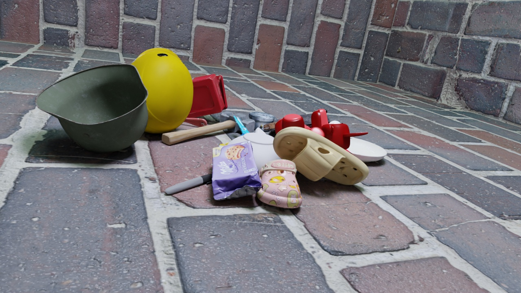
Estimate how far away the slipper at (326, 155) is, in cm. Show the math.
Edges: (276, 133), (359, 182)
Physical size across the view: about 21.9 cm
Apparent size = sqrt((359 - 276)^2 + (182 - 133)^2) = 96 px
Focal length: about 370 px
Depth = focal length * physical size / apparent size = 370 * 21.9 / 96 = 84.4 cm
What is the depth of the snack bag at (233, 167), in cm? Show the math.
Edges: (237, 142), (237, 197)
Physical size across the view: about 11.8 cm
Apparent size = 197 - 142 = 55 px
Depth = focal length * physical size / apparent size = 370 * 11.8 / 55 = 79.4 cm
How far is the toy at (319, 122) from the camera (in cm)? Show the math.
Edges: (285, 115), (365, 134)
Physical size across the view: about 20.5 cm
Apparent size = sqrt((365 - 285)^2 + (134 - 115)^2) = 82 px
Depth = focal length * physical size / apparent size = 370 * 20.5 / 82 = 92.5 cm
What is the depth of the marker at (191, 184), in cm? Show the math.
Edges: (164, 192), (211, 177)
Physical size across the view: about 10.2 cm
Apparent size = sqrt((211 - 164)^2 + (192 - 177)^2) = 49 px
Depth = focal length * physical size / apparent size = 370 * 10.2 / 49 = 77.0 cm
